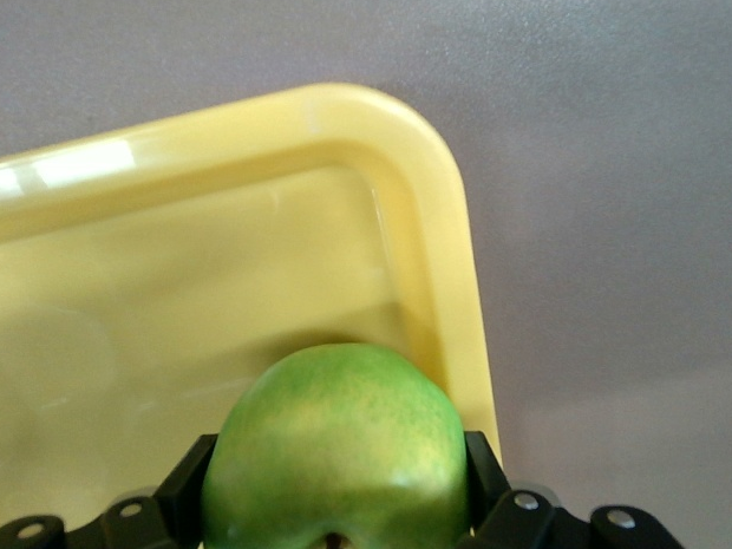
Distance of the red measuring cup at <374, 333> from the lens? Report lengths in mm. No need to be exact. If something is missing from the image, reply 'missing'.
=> missing
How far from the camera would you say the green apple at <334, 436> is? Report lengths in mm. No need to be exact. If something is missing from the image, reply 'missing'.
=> 110 millimetres
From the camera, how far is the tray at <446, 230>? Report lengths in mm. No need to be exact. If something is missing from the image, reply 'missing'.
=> 133 millimetres
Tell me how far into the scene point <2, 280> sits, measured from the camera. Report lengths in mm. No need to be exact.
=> 158 millimetres
